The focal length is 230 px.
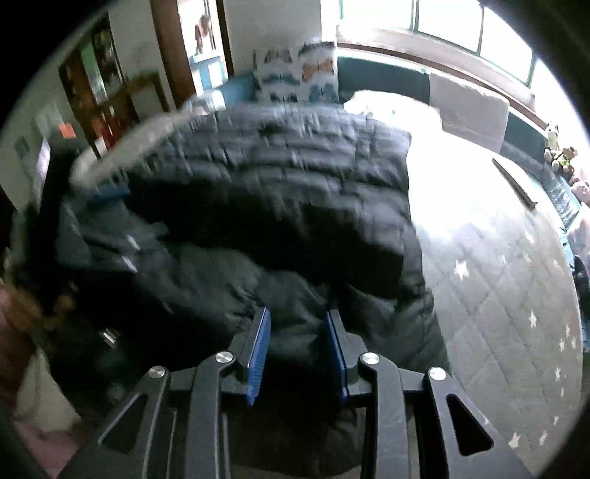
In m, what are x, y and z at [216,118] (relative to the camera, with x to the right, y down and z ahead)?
(-0.152, -0.260, 0.362)

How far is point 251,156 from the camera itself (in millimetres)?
282

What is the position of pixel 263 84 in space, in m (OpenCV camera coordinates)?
(-0.222, -1.148, 1.221)

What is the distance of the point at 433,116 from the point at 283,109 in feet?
3.506

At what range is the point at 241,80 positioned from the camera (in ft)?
3.755

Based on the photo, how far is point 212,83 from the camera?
2.270 m

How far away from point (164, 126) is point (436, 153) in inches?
25.97

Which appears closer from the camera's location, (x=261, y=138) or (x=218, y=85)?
(x=261, y=138)

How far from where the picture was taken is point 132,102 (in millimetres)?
1708

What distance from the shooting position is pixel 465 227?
0.236 metres

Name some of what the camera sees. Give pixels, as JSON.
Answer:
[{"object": "bare quilt", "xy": [497, 276]}]

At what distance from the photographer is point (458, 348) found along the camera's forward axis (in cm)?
15.9

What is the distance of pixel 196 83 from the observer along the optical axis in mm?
2007

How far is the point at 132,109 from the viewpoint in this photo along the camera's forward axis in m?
1.781

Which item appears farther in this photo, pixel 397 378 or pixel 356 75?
pixel 356 75

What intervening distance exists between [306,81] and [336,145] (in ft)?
4.314

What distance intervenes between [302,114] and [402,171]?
0.219 m

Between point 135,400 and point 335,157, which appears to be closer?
point 135,400
